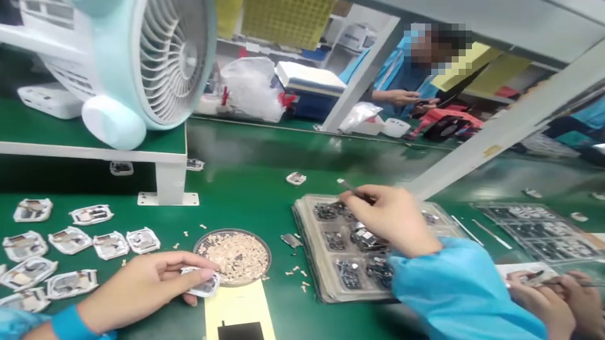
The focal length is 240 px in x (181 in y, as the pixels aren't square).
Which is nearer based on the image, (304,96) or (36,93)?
(36,93)

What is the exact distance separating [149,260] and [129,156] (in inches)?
6.74

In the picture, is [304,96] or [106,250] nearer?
[106,250]

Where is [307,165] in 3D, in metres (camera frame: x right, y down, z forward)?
(0.017, -0.023, 1.083)

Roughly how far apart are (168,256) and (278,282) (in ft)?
0.58

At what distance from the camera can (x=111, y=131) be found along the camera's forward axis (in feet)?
0.74

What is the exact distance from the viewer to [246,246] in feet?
1.14

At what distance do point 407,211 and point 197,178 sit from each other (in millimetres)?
736

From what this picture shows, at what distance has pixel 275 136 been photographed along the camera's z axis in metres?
0.87

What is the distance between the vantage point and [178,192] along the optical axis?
35.2cm

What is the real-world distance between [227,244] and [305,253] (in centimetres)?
13.2

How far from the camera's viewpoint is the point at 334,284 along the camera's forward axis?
30.7cm

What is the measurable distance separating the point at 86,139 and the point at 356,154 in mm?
982

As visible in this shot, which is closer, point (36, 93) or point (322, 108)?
point (36, 93)

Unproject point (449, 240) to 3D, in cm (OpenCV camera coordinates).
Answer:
(17.9, 11.8, 32.6)

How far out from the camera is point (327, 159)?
3.540 feet

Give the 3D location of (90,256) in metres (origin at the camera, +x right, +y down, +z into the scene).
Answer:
(-0.278, 0.145, 0.251)

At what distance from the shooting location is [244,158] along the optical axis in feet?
2.95

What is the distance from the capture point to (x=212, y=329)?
0.23 m

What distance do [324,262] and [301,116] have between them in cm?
67.7

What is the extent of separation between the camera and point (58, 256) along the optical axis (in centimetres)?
23.8
